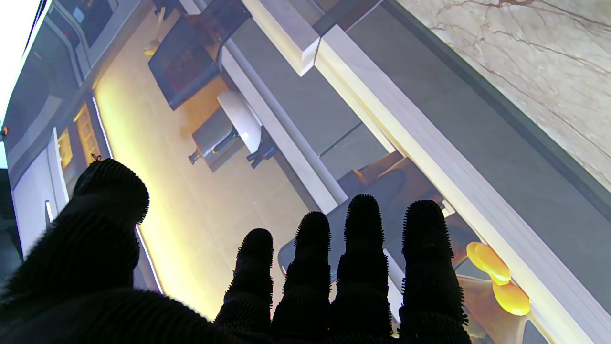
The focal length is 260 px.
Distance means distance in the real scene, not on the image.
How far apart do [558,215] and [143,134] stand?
0.727m

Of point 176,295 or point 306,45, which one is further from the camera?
point 176,295

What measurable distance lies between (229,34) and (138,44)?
279 mm

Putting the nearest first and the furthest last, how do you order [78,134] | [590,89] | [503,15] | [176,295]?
[590,89]
[503,15]
[176,295]
[78,134]

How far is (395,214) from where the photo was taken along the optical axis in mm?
368

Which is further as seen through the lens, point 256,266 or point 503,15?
point 503,15

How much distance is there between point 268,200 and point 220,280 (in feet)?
0.547

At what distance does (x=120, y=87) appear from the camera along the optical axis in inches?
25.13

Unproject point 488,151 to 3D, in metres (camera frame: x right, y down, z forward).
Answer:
(0.247, -0.039, 0.338)

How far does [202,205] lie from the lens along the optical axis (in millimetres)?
495

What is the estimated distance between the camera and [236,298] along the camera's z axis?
109 millimetres

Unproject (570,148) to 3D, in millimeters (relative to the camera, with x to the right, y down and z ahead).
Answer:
(312, -37, 294)

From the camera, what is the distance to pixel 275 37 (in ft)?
1.559

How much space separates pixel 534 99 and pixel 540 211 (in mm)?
134

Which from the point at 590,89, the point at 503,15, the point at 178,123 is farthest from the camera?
the point at 178,123

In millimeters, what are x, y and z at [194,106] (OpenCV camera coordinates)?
(-212, -152, 531)

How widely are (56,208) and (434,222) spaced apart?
3.067 feet

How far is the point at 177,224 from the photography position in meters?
0.511

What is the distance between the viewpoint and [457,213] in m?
0.340

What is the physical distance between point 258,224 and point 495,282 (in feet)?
1.111

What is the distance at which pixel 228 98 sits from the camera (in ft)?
1.640

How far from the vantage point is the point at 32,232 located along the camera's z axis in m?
0.745

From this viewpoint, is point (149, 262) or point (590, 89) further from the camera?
point (149, 262)
